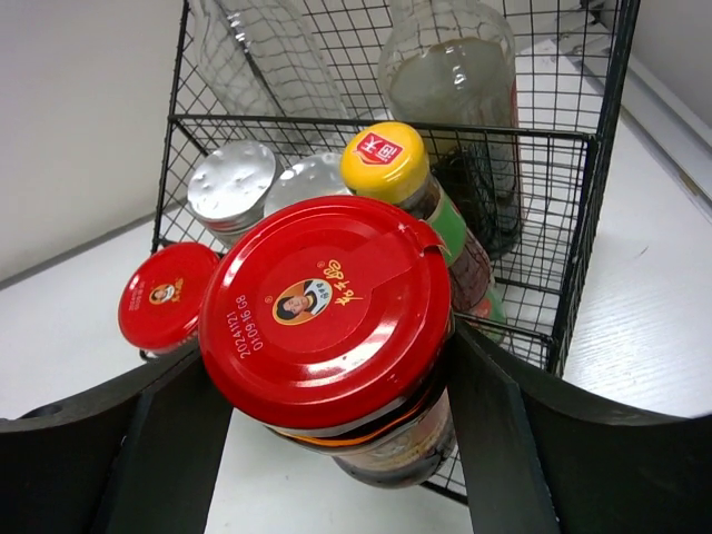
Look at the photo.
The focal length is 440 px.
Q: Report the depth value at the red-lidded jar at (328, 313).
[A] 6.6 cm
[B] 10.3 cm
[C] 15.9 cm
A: B
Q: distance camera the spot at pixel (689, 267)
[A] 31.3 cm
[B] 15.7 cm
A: A
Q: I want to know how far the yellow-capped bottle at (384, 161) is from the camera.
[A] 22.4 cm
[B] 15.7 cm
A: B
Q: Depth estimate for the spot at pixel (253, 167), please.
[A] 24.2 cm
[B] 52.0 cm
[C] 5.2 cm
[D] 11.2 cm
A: A
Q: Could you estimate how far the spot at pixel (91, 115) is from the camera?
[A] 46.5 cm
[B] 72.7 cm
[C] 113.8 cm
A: A
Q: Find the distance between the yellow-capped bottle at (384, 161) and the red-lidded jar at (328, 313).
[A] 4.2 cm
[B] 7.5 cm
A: B
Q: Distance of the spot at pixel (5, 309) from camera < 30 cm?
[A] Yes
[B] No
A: B
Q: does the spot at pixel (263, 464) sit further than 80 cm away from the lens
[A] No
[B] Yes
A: A
